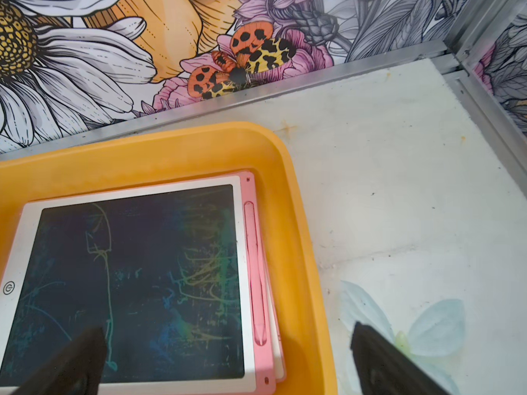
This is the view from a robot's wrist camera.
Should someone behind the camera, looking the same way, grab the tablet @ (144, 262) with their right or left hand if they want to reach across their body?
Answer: Right
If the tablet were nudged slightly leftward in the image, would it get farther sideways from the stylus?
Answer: Yes
